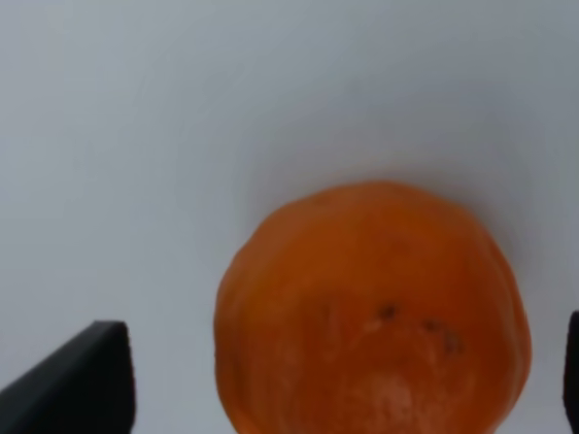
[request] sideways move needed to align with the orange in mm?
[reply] Something like 4mm right.
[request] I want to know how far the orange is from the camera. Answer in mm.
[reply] Roughly 122mm.
